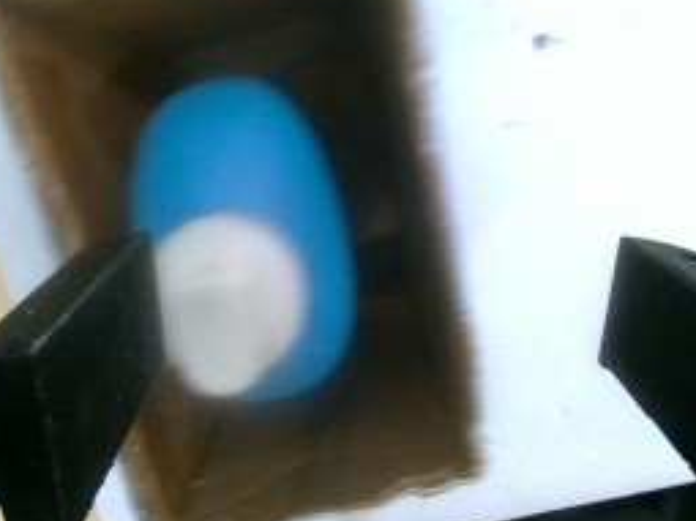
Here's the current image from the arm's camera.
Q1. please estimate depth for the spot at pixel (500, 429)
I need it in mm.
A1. That's 335 millimeters.

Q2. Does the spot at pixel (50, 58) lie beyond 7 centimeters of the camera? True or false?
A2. true

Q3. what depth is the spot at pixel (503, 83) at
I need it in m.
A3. About 0.294 meters from the camera.

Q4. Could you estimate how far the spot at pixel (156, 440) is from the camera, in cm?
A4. Somewhere near 17.7 centimeters.

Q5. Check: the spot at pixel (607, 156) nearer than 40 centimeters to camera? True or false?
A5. true

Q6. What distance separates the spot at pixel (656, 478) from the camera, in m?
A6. Close to 0.342 meters.

